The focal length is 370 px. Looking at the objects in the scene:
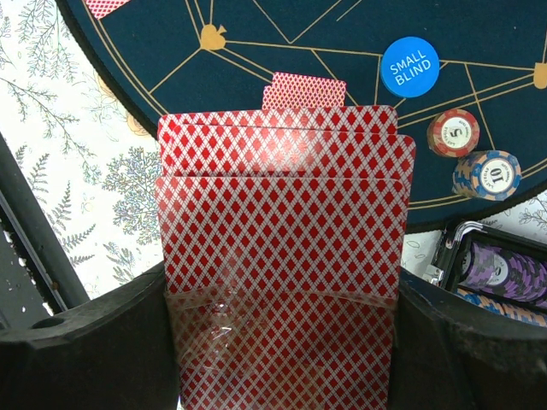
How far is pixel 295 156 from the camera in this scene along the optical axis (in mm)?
96

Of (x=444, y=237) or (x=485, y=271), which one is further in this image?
(x=444, y=237)

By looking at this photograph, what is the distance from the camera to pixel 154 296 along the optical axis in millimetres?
96

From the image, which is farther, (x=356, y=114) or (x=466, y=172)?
(x=466, y=172)

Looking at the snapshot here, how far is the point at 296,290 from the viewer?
10.0 cm

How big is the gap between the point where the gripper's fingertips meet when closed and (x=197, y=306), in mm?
52

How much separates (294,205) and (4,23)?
0.349m

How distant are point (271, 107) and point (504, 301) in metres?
0.260

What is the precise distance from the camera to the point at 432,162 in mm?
324

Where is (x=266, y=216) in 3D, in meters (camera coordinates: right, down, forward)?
(-0.002, 0.003, 0.097)

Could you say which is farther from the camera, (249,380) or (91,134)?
(91,134)

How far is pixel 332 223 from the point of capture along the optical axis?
0.315 ft

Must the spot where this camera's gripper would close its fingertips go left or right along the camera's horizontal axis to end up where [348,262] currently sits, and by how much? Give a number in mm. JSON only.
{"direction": "right", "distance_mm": 18}

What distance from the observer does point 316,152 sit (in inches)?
3.74

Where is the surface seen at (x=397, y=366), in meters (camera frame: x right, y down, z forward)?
(0.033, 0.043, 0.096)

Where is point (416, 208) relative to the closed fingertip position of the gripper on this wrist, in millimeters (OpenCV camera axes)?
(126, -17, 179)

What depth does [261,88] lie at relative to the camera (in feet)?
1.034

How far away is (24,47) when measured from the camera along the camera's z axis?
313 mm

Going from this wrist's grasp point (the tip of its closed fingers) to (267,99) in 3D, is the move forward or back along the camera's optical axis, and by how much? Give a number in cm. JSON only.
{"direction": "forward", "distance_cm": 16.6}

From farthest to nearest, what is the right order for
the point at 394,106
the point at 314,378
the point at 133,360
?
the point at 394,106, the point at 314,378, the point at 133,360

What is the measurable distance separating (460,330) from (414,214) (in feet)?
0.920

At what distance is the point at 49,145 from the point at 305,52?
9.23 inches

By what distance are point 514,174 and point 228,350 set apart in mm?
287

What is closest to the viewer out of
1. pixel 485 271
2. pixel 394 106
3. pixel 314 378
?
pixel 314 378

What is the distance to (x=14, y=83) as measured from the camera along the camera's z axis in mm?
316

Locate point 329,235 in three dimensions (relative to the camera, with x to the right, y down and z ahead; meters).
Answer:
(0.015, 0.008, 0.096)

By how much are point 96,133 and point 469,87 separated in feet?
1.072
